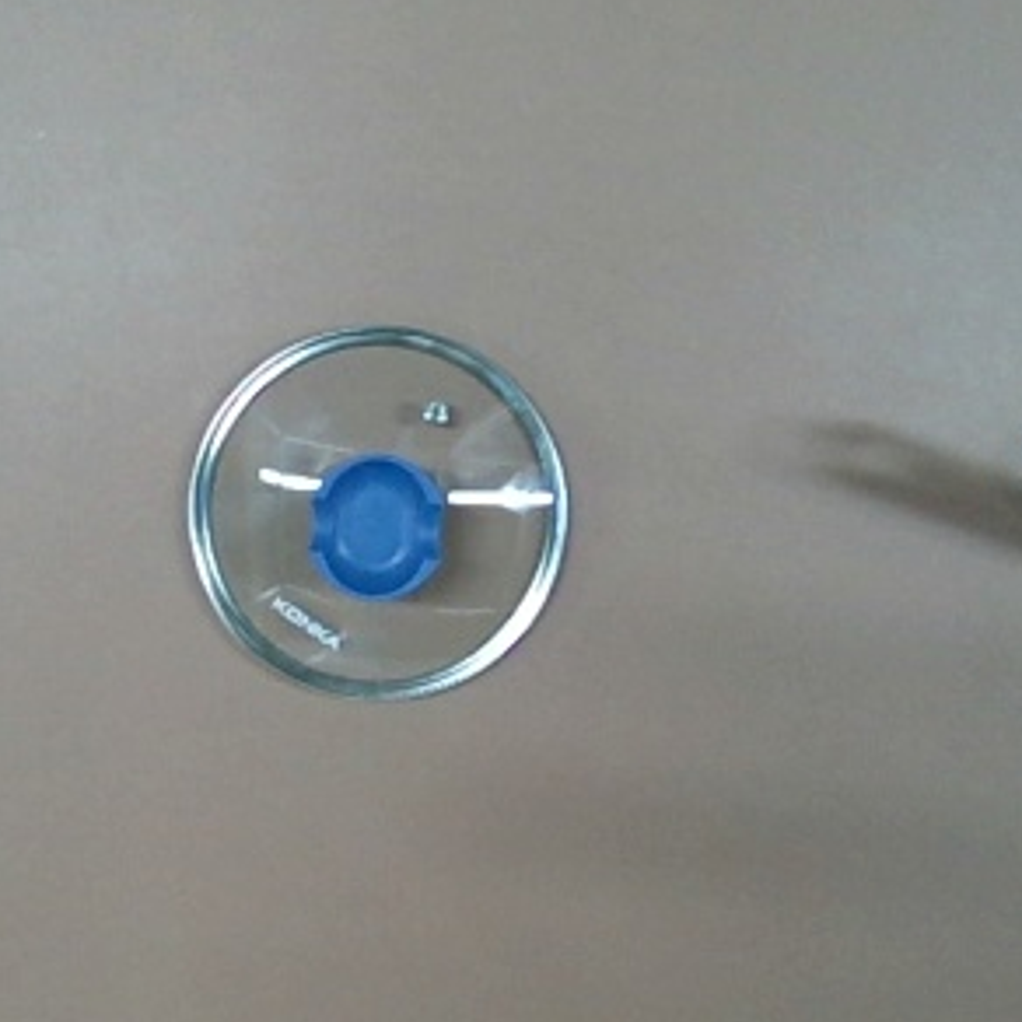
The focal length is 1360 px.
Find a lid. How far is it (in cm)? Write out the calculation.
Pixel: (383, 477)
Opposite edges: (190, 514), (565, 514)
Size in pixels = 565 - 190 = 375 px
True size ≈ 17.3 cm
Distance = focal length × true size / size in pixels = 1360 × 17.3 / 375 = 62.7 cm
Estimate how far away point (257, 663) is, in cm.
64.3
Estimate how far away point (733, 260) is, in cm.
60.9
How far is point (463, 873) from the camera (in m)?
0.655
